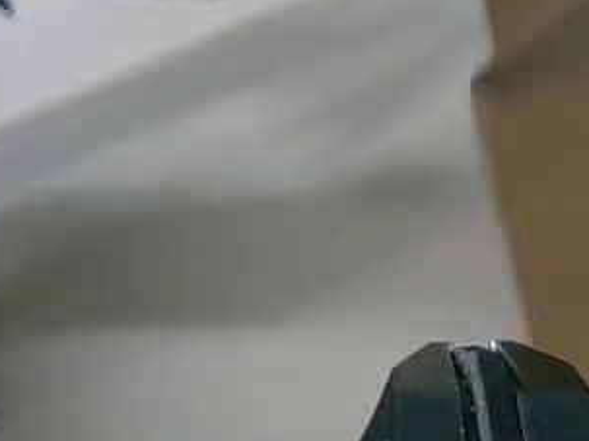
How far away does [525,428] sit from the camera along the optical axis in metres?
0.07

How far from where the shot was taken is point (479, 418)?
6.8cm

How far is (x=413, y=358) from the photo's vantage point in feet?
0.27

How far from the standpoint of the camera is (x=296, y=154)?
12.86 inches
